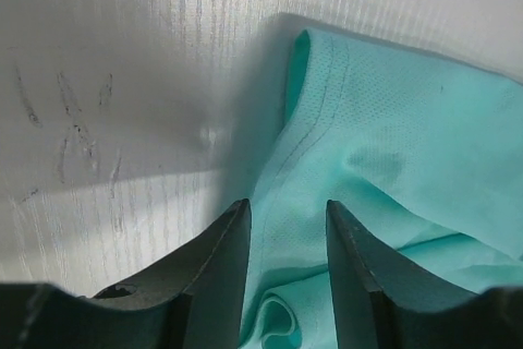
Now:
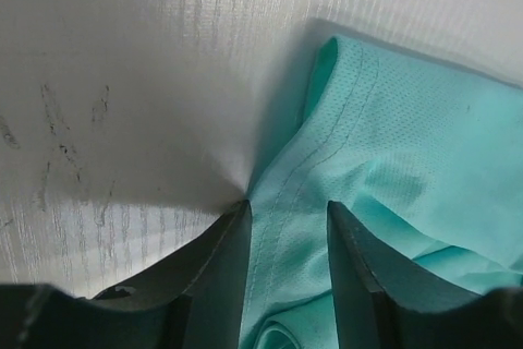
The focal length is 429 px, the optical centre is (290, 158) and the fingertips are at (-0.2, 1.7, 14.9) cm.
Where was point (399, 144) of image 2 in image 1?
[381, 125]
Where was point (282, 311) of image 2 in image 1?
[280, 284]
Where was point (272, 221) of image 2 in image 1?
[269, 203]
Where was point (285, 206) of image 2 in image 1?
[280, 188]
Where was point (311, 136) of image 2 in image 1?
[302, 120]
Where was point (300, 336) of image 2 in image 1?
[295, 307]
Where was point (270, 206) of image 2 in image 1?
[267, 191]
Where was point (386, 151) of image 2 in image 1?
[369, 130]
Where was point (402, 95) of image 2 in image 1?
[376, 78]
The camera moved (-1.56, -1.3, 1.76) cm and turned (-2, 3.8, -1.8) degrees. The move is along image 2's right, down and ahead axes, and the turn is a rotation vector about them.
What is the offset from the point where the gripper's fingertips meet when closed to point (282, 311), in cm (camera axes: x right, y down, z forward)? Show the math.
Same point in image 1: (280, 284)
Lens distortion: small
Without the rotation = (280, 284) rotated by (2, -3.8, 1.8) degrees = (248, 268)
Disparity in y = 268 - 311 = -43 px
Pixels from centre = 268 - 158 = 110 px
Depth = (focal length × move down - pixels from centre × move ahead) / disparity = (429 × (-1.3) - 110 × 1.76) / (-43) = (-557.7 - 193.6) / (-43) = -751.3 / (-43) = 17.5 cm
Right of the camera = (x - centre x) × depth / focal length = (282 - 290) × 17.5 / 429 = -0.3 cm
Down from the camera = (y - centre y) × depth / focal length = (311 - 158) × 17.5 / 429 = 6.2 cm
Offset = (right, down, depth) - fingertips = (-0.3, 6.2, 17.5) - (-0.2, 1.7, 14.9) = (-0.1, 4.5, 2.6) cm
Between the fingers? no
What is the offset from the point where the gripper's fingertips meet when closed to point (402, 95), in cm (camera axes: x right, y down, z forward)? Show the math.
Same point in image 1: (376, 78)
Lens distortion: small
Without the rotation = (376, 78) rotated by (2, -3.8, 1.8) degrees = (350, 66)
Disparity in x = 350 - 402 = -52 px
Pixels from centre = 350 - 290 = 60 px
Depth = (focal length × move right - pixels from centre × move ahead) / disparity = (429 × (-1.56) - 60 × 1.76) / (-52) = (-669.24 - 105.6) / (-52) = -774.84 / (-52) = 14.9 cm
Right of the camera = (x - centre x) × depth / focal length = (402 - 290) × 14.9 / 429 = 3.9 cm
Down from the camera = (y - centre y) × depth / focal length = (95 - 158) × 14.9 / 429 = -2.2 cm
Offset = (right, down, depth) - fingertips = (3.9, -2.2, 14.9) - (-0.2, 1.7, 14.9) = (4.1, -3.9, 0.0) cm
Between the fingers? no
